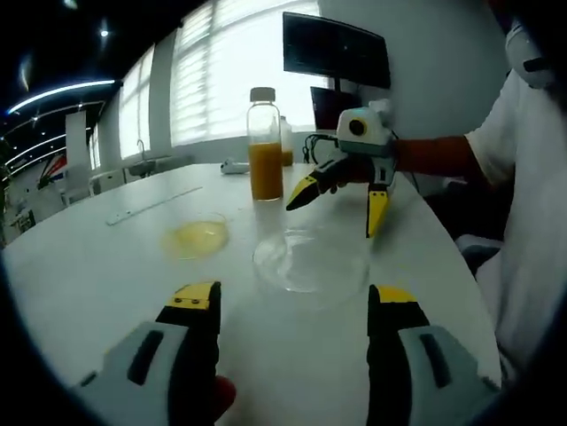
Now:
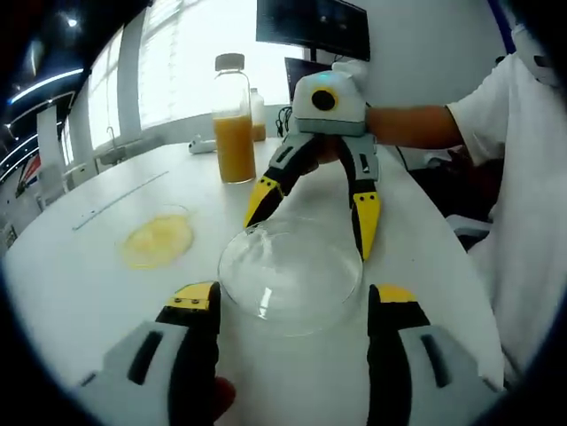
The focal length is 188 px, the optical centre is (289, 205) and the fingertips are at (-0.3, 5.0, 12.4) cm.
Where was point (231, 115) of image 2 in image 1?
[263, 142]
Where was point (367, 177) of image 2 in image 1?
[382, 182]
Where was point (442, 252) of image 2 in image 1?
[441, 258]
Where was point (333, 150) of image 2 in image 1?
[360, 169]
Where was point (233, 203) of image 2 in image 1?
[263, 216]
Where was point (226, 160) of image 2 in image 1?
[258, 179]
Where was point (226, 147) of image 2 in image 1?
[258, 168]
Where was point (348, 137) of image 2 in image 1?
[375, 156]
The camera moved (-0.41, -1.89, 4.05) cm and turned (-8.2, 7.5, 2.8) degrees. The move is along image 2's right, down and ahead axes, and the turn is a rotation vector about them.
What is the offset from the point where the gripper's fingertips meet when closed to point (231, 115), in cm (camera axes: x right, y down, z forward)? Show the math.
Same point in image 1: (263, 142)
Lens distortion: too large to triangulate
Depth by eye ~ 26.1 cm
Right of the camera ~ -9.1 cm
Down from the camera ~ -14.1 cm
From the fingertips = (right, down, depth) - fingertips = (-9.1, -14.1, 26.1) - (-0.3, 5.0, 12.4) = (-8.8, -19.1, 13.7) cm
Would closing now pinch that exact spot? no
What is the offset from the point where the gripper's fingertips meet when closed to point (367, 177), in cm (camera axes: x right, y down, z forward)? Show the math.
Same point in image 1: (382, 182)
Lens distortion: too large to triangulate
Depth by eye ~ 16.6 cm
Right of the camera ~ 7.3 cm
Down from the camera ~ -2.7 cm
From the fingertips = (right, down, depth) - fingertips = (7.3, -2.7, 16.6) - (-0.3, 5.0, 12.4) = (7.6, -7.7, 4.2) cm
Would closing now pinch that exact spot? no
